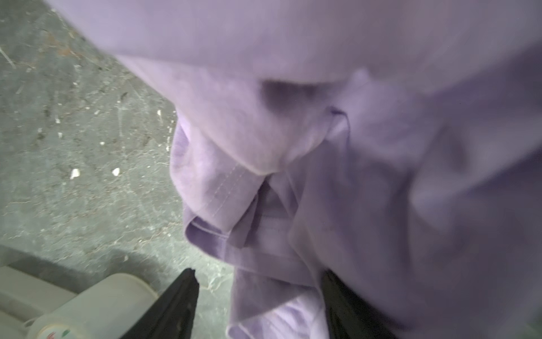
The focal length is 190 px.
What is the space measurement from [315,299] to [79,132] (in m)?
0.225

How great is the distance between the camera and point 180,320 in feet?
0.226

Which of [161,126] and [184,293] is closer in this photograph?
[184,293]

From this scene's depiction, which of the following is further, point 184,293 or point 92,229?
point 92,229

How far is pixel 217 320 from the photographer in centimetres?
14.6

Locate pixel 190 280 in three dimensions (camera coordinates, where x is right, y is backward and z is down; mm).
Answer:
(-29, -79, 44)

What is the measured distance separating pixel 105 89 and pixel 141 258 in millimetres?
137

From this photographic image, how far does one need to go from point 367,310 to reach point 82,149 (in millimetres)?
235

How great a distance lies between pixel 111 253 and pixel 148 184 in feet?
0.250

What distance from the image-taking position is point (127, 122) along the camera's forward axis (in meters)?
0.156

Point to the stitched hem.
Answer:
[222,188]

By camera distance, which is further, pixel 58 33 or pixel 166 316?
pixel 58 33

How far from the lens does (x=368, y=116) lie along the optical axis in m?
0.084

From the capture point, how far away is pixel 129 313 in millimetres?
146

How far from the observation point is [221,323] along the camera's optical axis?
14.6cm

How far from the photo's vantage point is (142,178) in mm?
156

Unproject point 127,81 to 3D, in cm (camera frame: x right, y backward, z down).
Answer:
(-10.7, -15.3, -6.6)

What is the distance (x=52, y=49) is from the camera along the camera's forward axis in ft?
0.570
